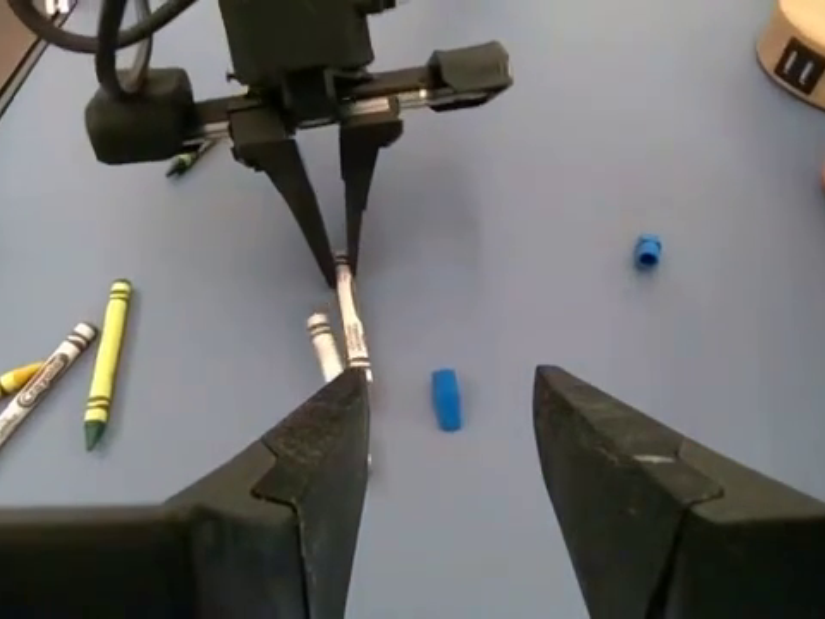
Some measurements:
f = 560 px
> How much more must the gripper move forward for its fingers to be level with the white crayon at (x=348, y=301)? Reply in plain English.
Moving straight along its axis, the tool tip reaches the level of the white crayon at (x=348, y=301) after 15.3 cm.
> Estimate how far the white crayon at (x=348, y=301) sits to the left or right of the gripper tips. Reply in plain English.
The horizontal offset in the image from the tool tip to the white crayon at (x=348, y=301) is 3.4 cm to the left.
